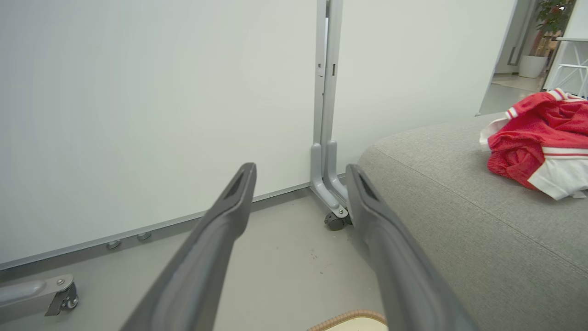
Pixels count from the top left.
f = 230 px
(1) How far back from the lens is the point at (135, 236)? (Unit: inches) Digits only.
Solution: 30.0
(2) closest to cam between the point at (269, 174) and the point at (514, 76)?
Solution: point at (269, 174)
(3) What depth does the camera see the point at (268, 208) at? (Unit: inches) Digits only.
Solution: 35.3
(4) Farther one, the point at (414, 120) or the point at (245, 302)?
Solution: point at (414, 120)
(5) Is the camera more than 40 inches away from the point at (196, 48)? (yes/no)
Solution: No
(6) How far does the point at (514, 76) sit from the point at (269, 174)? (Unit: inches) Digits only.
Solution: 201.4
